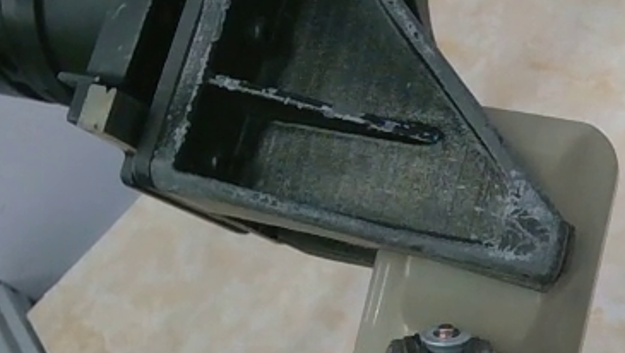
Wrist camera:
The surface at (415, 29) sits 6.1 inches from the camera.
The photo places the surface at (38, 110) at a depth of 26.2 inches.
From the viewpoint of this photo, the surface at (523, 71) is 20.0 inches away.
